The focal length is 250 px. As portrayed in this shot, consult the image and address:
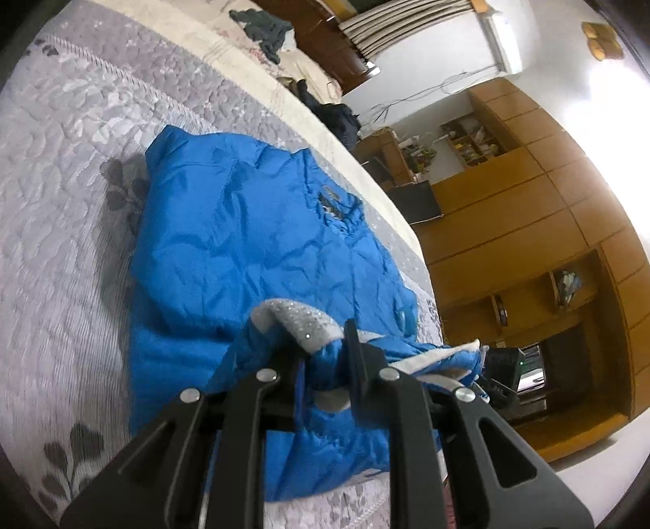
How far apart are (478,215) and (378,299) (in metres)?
1.797

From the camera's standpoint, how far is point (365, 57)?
1.850 m

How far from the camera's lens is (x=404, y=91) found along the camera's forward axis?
227.4 cm

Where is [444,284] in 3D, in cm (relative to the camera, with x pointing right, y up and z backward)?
(87.7, -12.0, -172.0)

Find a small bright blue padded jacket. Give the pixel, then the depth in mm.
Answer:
(252, 244), 195 mm

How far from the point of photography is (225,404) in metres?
0.067

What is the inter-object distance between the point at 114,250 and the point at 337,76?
8.993ft

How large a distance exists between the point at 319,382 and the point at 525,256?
1907 millimetres

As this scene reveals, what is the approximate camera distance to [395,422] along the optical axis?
0.057m

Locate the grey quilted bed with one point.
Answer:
(61, 171)

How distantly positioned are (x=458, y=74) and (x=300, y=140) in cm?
303.0

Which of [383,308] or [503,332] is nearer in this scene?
[383,308]

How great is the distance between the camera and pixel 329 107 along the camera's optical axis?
2.325 ft

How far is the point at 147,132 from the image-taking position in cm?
16.8

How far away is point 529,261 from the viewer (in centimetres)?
133.1

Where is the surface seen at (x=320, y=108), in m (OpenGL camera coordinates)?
(-0.021, 0.564, -0.757)

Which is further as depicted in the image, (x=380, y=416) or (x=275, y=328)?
(x=275, y=328)

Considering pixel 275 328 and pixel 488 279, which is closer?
pixel 275 328

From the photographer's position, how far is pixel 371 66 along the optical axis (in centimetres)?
194.4
